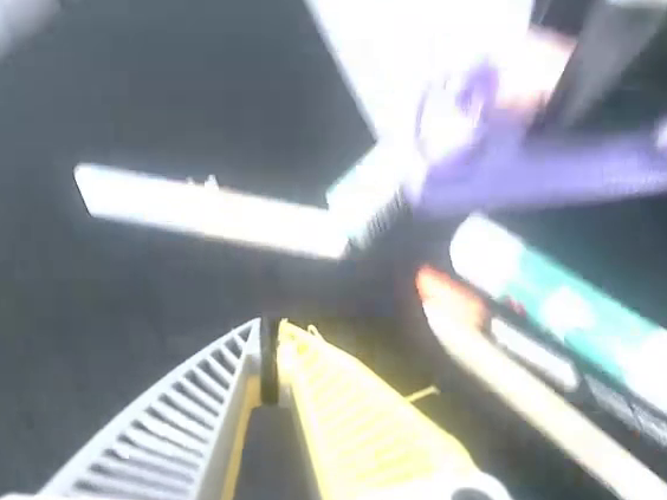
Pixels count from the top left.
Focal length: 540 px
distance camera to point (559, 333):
19 centimeters
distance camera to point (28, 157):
34 centimeters
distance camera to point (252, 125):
31 centimeters
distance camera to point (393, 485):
8 centimeters
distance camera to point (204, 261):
26 centimeters
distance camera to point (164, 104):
34 centimeters
